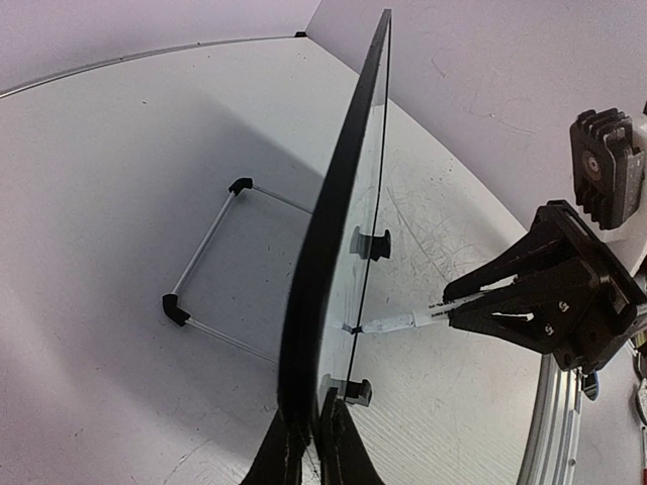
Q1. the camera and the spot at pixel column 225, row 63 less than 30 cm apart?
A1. No.

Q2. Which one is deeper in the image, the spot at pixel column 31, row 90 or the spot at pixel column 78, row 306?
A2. The spot at pixel column 31, row 90.

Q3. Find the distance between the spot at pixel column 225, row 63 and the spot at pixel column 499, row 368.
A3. 56.8 cm.

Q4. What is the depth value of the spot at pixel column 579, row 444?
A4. 32.6 cm.

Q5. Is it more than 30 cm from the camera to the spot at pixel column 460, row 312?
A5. No.

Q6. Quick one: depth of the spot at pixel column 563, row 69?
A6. 46.6 cm.

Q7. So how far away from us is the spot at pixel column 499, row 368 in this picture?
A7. 35.5 cm.

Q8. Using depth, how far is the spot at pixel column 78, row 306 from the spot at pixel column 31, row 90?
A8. 28.2 cm.

